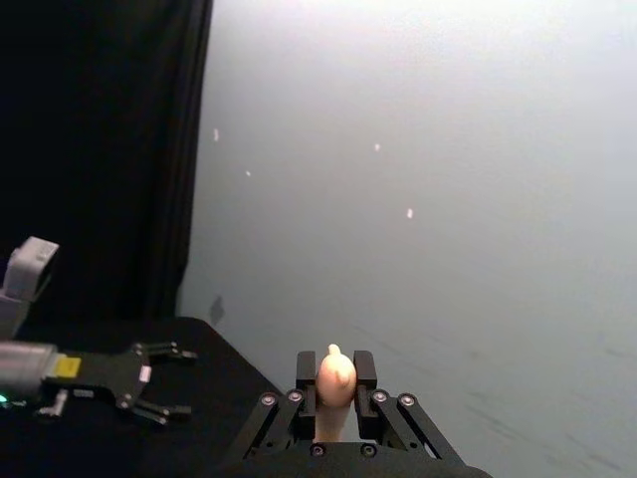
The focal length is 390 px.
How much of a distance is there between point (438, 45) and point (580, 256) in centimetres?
30.4

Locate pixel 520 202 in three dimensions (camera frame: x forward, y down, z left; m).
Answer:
(0.406, -0.038, -0.212)

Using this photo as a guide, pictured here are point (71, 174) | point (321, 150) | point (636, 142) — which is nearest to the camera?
point (636, 142)

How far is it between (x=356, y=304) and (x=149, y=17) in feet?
2.779

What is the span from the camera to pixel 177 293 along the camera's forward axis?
1.088m

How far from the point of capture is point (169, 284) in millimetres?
1049

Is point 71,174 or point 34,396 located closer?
point 34,396

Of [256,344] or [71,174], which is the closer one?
[256,344]

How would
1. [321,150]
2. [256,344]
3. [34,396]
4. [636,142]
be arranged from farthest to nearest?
[256,344], [321,150], [34,396], [636,142]

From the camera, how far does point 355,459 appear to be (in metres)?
0.098

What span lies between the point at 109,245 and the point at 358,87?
73.2 centimetres

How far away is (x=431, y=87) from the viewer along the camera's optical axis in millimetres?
494

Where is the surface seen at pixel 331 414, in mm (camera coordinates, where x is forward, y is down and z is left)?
(152, 68, -6)

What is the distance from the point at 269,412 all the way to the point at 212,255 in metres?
0.848

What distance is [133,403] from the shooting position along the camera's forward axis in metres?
0.398

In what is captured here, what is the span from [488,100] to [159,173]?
833mm

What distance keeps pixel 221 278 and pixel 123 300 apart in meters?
0.315

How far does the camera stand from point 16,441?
1.559ft

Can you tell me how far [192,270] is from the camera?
1.032m

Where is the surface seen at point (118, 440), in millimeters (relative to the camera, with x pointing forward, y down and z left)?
(508, 263, 258)

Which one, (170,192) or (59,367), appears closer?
(59,367)

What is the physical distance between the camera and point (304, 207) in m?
0.681

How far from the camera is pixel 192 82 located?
3.303 feet
